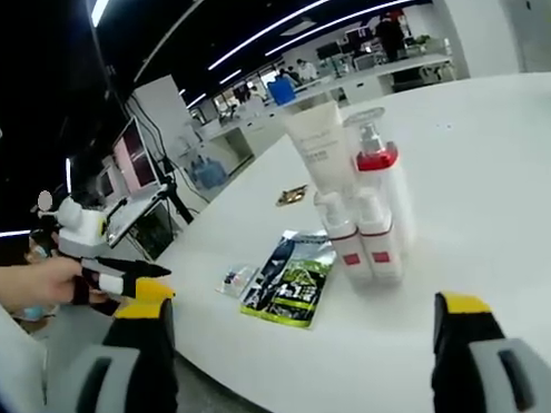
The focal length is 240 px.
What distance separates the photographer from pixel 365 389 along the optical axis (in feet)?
0.462

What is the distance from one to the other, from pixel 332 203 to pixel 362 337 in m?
0.133

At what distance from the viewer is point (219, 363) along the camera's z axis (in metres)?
0.231

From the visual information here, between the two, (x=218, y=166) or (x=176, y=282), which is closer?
(x=176, y=282)

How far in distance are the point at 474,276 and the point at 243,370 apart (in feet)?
0.863

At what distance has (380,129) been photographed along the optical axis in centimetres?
18.2

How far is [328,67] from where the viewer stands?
12.722 feet

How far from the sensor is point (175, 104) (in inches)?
156.87

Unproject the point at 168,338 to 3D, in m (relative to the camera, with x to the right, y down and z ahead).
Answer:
(-0.047, 0.056, 0.081)

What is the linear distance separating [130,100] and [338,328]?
4.932m

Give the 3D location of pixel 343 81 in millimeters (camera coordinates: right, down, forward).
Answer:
(727, -1390, 2255)

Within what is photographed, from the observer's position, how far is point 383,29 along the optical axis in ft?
8.726

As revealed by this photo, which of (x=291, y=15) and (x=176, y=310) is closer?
(x=176, y=310)

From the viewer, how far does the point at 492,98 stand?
413 millimetres

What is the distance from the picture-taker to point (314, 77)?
4.066m

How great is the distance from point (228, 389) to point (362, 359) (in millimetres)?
151

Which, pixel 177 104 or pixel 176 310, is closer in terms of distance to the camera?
pixel 176 310
